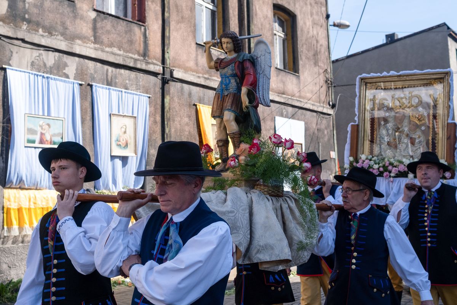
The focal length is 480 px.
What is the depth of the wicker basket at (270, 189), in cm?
375.0
